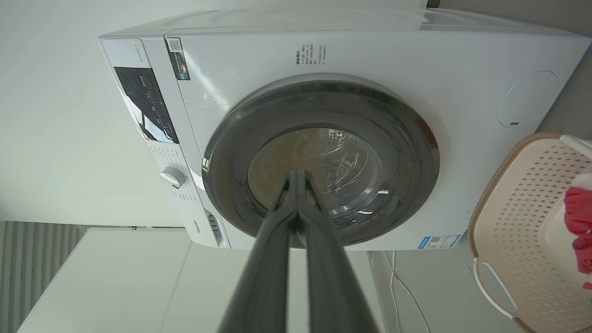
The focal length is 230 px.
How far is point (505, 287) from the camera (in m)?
0.413
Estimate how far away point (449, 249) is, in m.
0.791
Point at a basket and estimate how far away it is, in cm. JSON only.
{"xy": [521, 237], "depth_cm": 47.0}
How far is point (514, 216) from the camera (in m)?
0.460
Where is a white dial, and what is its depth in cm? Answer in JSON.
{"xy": [173, 176], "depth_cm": 52.8}
